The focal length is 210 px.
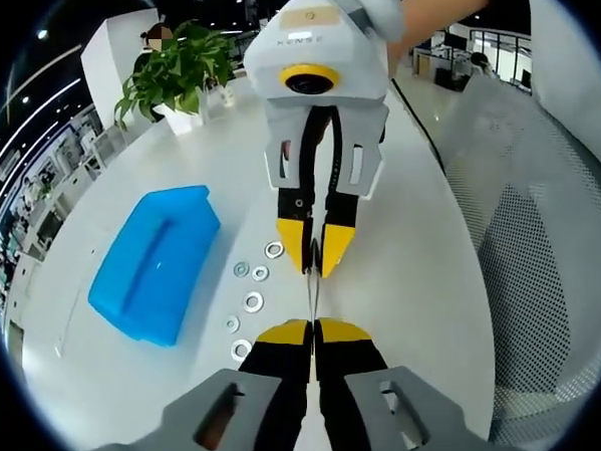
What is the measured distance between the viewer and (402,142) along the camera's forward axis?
30.0 cm

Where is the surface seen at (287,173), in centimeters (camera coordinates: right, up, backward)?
(-1.0, 3.8, -15.0)

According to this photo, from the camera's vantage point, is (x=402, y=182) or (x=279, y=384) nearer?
(x=279, y=384)

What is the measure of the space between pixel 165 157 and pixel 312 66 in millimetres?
532

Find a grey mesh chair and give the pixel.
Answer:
(548, 244)

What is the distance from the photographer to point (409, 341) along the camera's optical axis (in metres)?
0.124

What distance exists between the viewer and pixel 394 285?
0.514 feet

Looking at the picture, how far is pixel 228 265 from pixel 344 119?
166 mm

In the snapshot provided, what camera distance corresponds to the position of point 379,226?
0.653 ft

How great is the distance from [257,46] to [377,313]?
183 mm

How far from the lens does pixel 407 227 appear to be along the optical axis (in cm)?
19.1

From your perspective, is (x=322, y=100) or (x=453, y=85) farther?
(x=453, y=85)

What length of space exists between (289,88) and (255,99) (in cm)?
67.3

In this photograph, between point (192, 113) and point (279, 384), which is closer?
point (279, 384)

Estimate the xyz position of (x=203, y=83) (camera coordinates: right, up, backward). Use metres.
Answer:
(-0.270, 0.382, -0.437)

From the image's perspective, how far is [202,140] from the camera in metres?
0.455

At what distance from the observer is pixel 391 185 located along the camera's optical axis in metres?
0.235

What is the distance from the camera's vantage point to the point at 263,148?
0.350 metres
